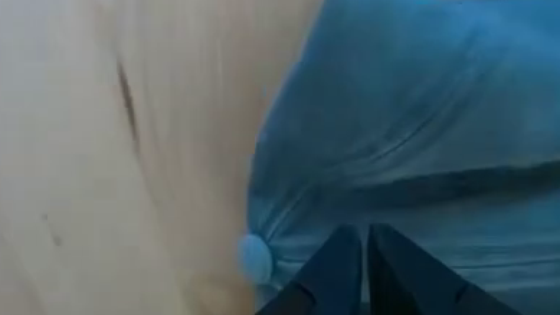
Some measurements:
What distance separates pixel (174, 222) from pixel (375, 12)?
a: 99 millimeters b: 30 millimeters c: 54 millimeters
a
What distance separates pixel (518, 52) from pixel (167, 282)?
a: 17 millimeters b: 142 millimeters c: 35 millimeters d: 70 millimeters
b
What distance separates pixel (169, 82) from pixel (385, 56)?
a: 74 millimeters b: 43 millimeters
a
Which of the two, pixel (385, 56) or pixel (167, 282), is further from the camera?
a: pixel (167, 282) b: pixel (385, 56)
a
